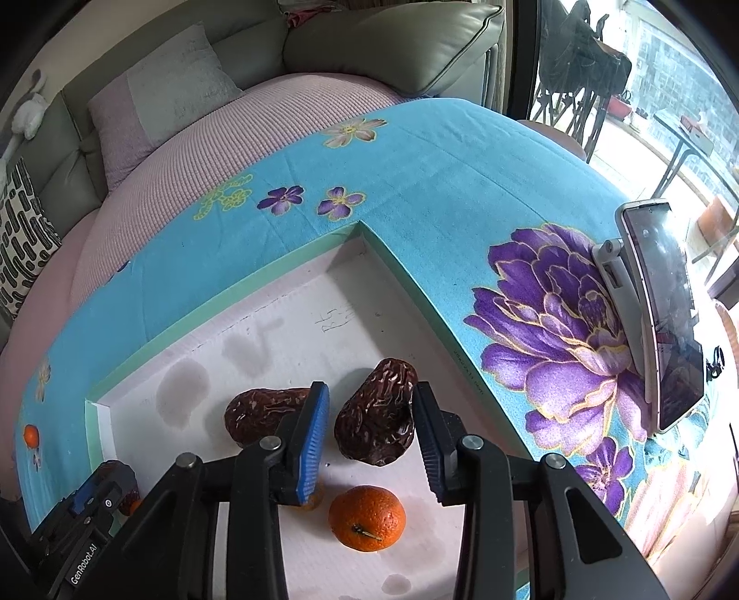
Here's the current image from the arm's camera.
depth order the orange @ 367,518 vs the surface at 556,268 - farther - the surface at 556,268
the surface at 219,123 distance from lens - 39.9cm
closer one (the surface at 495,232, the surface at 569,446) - the surface at 569,446
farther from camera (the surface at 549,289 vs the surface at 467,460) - the surface at 549,289
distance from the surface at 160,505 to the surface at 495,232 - 24.0cm
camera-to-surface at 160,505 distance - 4.7cm
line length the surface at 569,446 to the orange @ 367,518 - 12.4cm
